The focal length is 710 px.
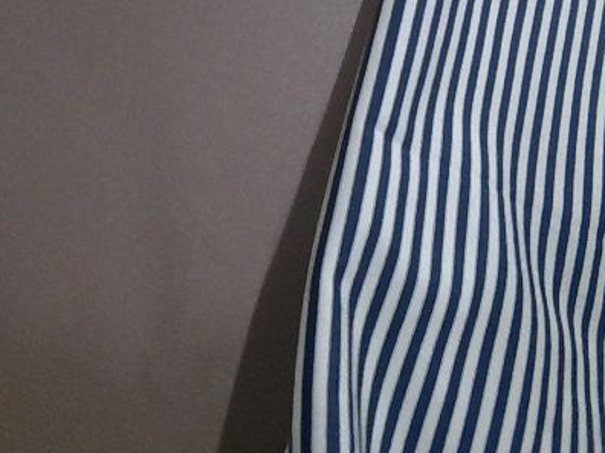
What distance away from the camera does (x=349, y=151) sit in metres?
0.189

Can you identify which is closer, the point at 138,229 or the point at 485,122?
the point at 138,229

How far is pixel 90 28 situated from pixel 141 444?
0.099 meters

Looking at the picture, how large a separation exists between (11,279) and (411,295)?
9.7 cm

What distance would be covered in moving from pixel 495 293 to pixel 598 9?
0.107 meters

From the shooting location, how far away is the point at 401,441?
6.94 inches

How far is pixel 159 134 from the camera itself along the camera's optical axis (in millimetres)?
173

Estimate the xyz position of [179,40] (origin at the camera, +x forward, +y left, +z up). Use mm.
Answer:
(178, 31, 47)

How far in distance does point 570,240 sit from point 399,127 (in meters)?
0.065

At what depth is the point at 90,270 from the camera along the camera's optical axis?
6.40 inches

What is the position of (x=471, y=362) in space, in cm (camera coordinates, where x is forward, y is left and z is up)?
(18.7, -4.4, -3.5)

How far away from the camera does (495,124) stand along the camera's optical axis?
211 mm

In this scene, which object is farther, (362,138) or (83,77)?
(362,138)

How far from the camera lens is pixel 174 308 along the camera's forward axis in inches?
6.62

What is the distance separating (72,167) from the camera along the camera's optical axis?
164 mm

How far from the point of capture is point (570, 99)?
0.224 metres

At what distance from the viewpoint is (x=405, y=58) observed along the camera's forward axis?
0.662ft

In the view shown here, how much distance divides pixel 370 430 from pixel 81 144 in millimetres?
97

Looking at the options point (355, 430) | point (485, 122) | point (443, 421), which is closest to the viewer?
point (355, 430)

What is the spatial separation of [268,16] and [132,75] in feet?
0.135

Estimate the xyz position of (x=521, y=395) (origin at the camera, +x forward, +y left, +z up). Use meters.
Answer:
(0.191, -0.058, -0.045)

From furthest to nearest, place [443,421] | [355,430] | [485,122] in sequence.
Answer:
[485,122], [443,421], [355,430]

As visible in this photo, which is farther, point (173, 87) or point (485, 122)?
point (485, 122)
